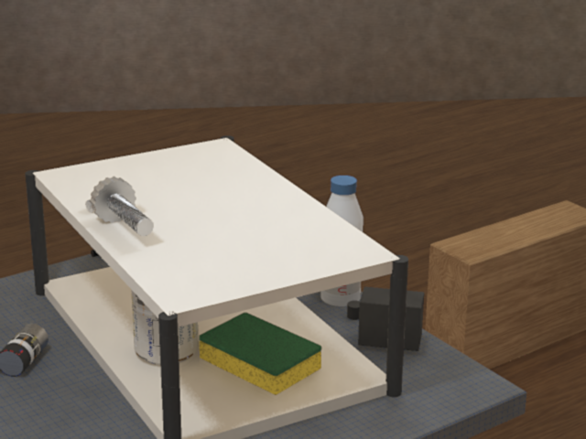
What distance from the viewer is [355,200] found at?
4.707 ft

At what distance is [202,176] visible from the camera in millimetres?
1426

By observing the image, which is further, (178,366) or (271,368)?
(271,368)

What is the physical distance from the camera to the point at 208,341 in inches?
51.48

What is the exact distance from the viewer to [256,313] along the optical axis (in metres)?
1.424

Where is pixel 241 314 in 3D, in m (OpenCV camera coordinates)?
(-0.057, 0.105, 1.361)

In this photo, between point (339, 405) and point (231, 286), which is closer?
point (231, 286)

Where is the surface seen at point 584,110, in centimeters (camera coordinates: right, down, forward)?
(110.0, -41.3, 462.2)

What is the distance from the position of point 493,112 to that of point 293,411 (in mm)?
3483

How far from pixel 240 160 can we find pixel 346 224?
0.725 ft

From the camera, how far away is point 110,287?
1.480 metres

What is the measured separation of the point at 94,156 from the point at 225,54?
704mm

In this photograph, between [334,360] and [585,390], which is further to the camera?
[585,390]

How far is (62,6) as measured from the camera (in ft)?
14.429

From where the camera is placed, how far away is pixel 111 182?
1.286 m

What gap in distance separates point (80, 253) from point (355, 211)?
2129 mm

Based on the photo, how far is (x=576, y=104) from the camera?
15.355ft
